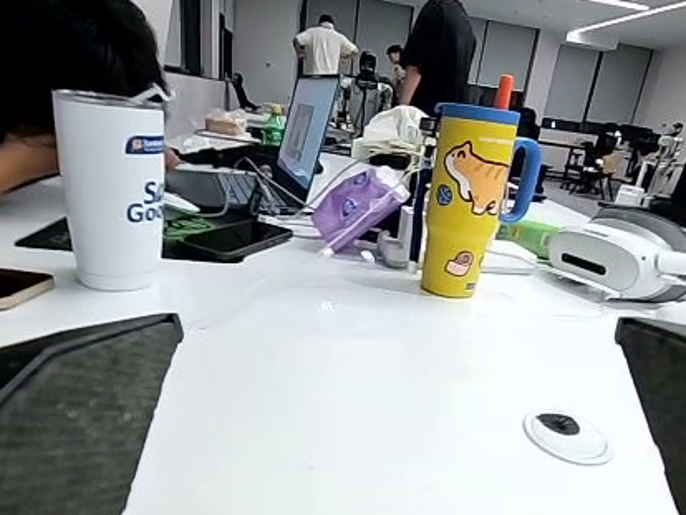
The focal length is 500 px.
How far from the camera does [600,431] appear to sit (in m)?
0.324

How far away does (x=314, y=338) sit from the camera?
0.423 metres

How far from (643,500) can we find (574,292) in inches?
15.66

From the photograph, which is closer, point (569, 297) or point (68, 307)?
point (68, 307)

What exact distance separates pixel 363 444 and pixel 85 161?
330 millimetres

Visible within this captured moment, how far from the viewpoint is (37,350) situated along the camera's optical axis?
6.6 cm

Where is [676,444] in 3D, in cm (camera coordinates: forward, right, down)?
(7.0, 5.0, 2.8)

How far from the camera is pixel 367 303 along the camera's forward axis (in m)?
0.513

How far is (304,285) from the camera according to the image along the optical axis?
550mm

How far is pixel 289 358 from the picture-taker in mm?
386

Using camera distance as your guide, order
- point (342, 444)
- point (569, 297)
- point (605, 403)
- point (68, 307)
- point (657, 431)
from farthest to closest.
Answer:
point (569, 297), point (68, 307), point (605, 403), point (342, 444), point (657, 431)

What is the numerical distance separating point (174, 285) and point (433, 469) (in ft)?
1.097

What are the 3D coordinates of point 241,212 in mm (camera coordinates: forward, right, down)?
(799, -155, -67)

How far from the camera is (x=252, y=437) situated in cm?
28.9

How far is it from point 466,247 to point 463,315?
81 millimetres

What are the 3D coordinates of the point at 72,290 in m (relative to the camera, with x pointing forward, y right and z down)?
(0.473, -0.239, 0.031)

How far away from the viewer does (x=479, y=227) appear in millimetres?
540

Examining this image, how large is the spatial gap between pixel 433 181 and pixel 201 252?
27.8cm

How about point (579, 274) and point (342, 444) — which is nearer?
point (342, 444)

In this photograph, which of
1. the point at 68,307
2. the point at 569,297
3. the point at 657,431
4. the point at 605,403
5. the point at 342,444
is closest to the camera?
the point at 657,431

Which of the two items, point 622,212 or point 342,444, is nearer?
point 342,444

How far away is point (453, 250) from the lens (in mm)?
548

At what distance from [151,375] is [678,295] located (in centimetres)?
67.9
